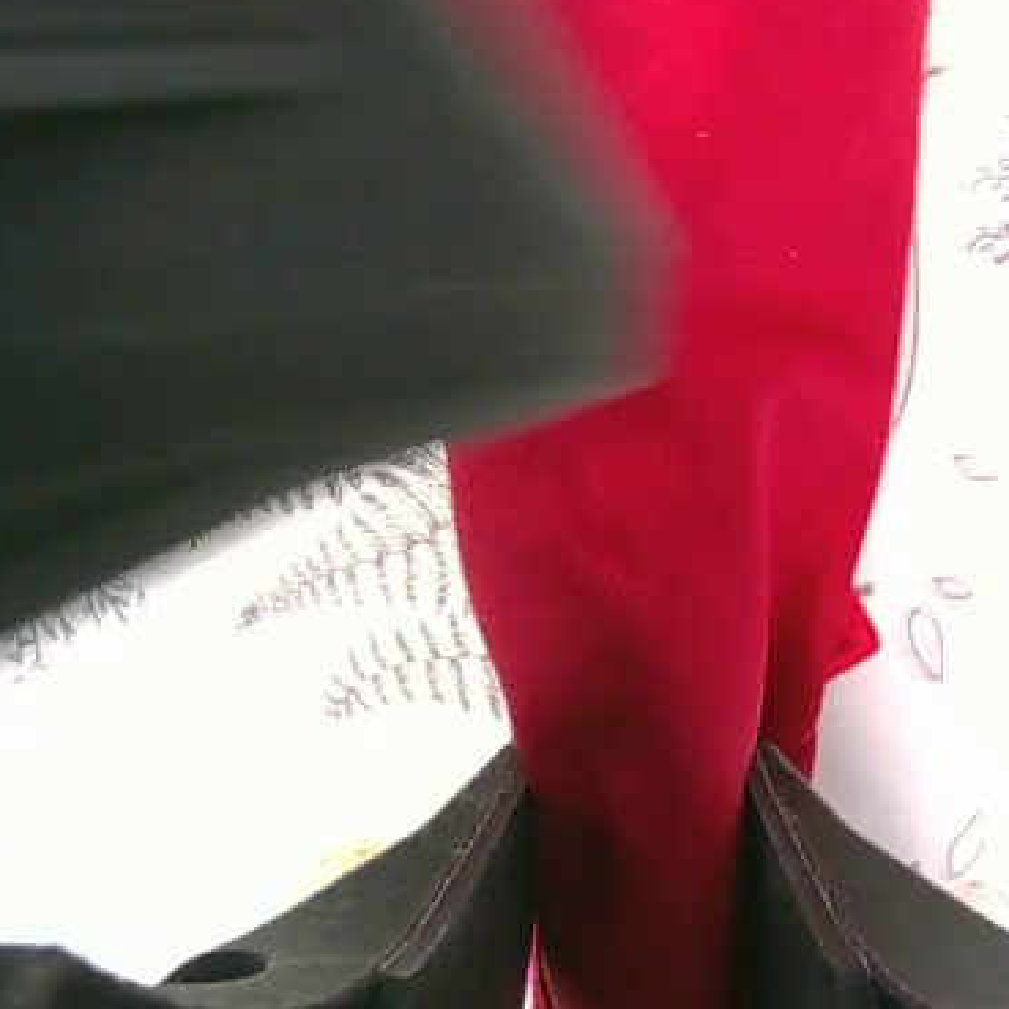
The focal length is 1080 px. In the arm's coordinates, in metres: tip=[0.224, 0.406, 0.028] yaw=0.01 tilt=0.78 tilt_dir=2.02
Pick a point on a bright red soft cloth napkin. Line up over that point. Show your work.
Bright red soft cloth napkin: pixel (663, 542)
Going straight down, the gripper lands at: (639, 768)
Offset right in the picture ≈ 0.013 m
Offset up in the picture ≈ 0.034 m
Picture right, in the arm's axes = (cos(yaw), sin(yaw)) = (cos(0.01), sin(0.01)) = (1.000, 0.010)
Picture up, in the arm's axes = (-sin(yaw), cos(yaw)) = (-0.010, 1.000)
Move = offset right * picture right + offset up * picture up = 0.013 * (1.000, 0.010) + 0.034 * (-0.010, 1.000) = (0.013, 0.034) m
New position = tip + move = (0.224, 0.406) + (0.013, 0.034) = (0.237, 0.440) m
Distance to move = sqrt(0.013^2 + 0.034^2) = 0.036 m
Lined up already (within 0.02 m)? 0.036 >= 0.02, so no
